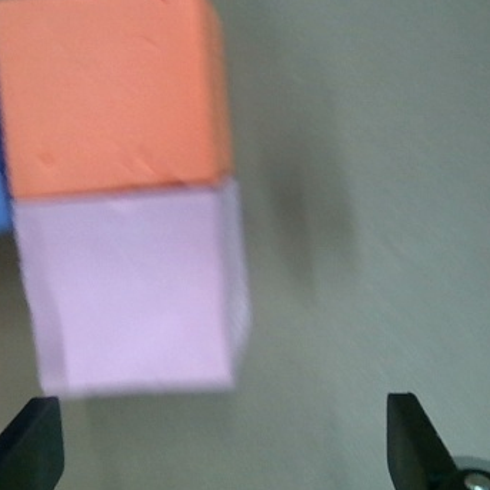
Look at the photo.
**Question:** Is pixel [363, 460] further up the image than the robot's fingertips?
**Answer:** No.

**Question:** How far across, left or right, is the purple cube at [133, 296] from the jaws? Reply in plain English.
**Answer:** 2.7 cm left, approximately.

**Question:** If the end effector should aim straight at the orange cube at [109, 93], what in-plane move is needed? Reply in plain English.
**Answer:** Go 3.3 cm left and 9.1 cm up.

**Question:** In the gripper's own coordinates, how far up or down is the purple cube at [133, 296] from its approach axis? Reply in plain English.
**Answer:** Target offset 3.2 cm up.

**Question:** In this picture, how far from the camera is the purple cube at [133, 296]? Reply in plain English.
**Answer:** That's 16.3 cm.

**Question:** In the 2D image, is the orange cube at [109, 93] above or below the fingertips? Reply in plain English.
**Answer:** In the 2D image, the orange cube at [109, 93] is above the fingertips.

